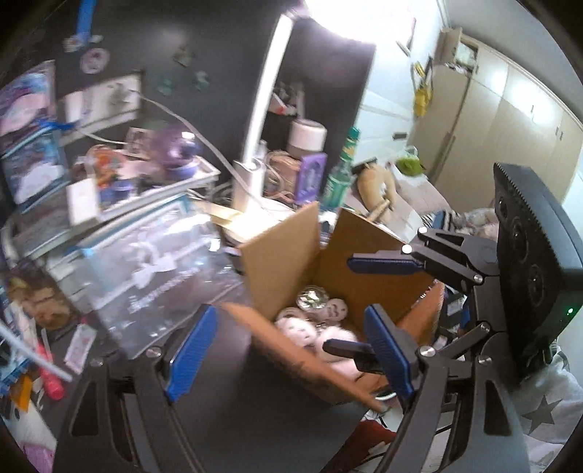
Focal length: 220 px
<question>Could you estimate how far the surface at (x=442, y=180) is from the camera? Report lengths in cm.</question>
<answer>The surface at (x=442, y=180) has a depth from the camera of 206.7 cm.</answer>
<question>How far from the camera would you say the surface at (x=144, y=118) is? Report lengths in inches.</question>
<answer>From the viewpoint of this photo, the surface at (x=144, y=118) is 12.5 in away.</answer>
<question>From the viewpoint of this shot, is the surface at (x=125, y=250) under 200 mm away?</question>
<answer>nope</answer>
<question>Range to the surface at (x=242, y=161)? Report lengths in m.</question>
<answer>From where the picture was taken, the surface at (x=242, y=161) is about 0.414 m away.</answer>
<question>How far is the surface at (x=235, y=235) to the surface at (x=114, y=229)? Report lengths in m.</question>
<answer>A straight line from the surface at (x=235, y=235) to the surface at (x=114, y=229) would be 0.229 m long.</answer>
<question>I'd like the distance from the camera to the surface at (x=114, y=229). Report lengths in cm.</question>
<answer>The surface at (x=114, y=229) is at a depth of 23.9 cm.</answer>
